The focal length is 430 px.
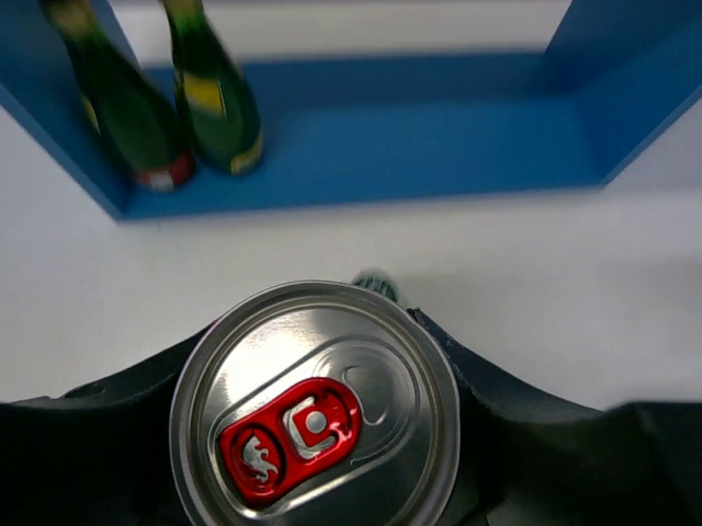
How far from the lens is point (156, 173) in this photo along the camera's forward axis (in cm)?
38.9

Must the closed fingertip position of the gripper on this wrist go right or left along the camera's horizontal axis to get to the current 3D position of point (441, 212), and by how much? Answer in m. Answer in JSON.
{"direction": "right", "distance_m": 0.099}

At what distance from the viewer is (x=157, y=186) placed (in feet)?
1.337

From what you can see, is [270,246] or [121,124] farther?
[270,246]

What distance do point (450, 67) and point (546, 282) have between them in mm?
272

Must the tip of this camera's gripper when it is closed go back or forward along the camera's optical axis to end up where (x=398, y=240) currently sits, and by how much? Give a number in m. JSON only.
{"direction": "forward", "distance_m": 0.272}

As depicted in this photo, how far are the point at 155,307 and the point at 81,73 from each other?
7.70 inches

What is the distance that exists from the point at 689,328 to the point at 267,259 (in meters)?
0.405

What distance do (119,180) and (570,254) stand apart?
17.35 inches

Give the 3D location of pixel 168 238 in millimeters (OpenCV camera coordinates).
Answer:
(-175, -27, 414)

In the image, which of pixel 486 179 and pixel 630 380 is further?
pixel 486 179

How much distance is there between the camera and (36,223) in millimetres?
416

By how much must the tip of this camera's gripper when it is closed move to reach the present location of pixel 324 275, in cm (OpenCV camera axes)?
(-1.8, -0.8, 25.5)

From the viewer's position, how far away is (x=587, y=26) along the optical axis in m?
0.444

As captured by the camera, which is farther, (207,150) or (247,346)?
(207,150)

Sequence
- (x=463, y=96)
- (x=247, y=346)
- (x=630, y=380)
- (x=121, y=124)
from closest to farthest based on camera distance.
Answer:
(x=247, y=346)
(x=121, y=124)
(x=630, y=380)
(x=463, y=96)

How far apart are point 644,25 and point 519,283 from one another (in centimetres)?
24.9

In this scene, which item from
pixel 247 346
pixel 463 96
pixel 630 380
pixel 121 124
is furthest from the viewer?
pixel 463 96

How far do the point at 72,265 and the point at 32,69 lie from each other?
18.3cm

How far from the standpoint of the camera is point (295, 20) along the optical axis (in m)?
0.526

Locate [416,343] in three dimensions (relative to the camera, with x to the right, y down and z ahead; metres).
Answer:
(0.014, 0.016, 0.088)

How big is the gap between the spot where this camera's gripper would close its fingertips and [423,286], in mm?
267

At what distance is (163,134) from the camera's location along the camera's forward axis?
14.27 inches

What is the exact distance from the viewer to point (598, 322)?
0.398 metres

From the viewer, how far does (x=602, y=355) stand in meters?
0.387

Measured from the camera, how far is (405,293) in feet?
1.319

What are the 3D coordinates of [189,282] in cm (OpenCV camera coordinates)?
(-14.9, 1.5, 39.9)
